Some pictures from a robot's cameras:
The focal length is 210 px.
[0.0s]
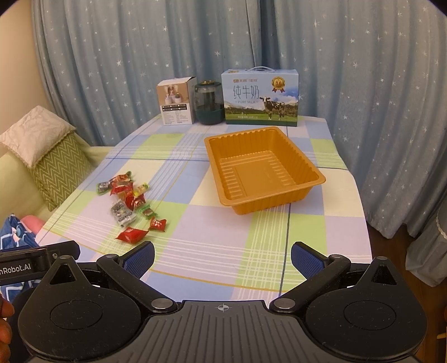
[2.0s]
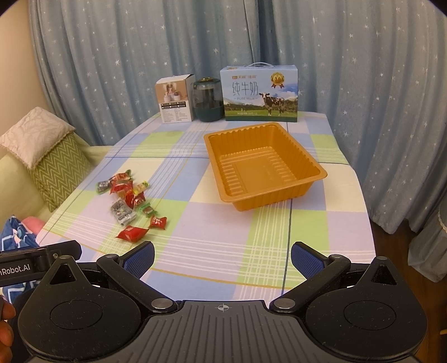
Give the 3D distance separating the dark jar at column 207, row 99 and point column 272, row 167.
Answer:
About 40.9 centimetres.
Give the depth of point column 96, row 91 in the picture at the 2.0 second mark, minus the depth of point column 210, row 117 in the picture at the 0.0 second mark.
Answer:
28.0 centimetres.
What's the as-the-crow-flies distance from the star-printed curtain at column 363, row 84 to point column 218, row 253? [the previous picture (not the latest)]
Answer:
About 90.8 centimetres.
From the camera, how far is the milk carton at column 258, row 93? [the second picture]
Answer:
About 67.9 centimetres.
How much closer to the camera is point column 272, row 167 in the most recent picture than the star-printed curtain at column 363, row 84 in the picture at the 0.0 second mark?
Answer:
15.0 centimetres.
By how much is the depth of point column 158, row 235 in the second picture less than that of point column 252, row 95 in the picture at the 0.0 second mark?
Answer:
29.2 centimetres.
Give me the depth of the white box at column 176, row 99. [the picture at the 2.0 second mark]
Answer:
About 76.0 centimetres.
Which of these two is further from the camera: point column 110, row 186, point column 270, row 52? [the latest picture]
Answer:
Point column 270, row 52.
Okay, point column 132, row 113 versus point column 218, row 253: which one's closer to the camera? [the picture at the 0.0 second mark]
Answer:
Point column 218, row 253.
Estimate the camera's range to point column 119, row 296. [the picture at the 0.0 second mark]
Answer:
About 5.6 centimetres.
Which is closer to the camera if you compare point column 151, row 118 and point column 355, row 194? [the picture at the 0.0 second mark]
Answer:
Point column 355, row 194.
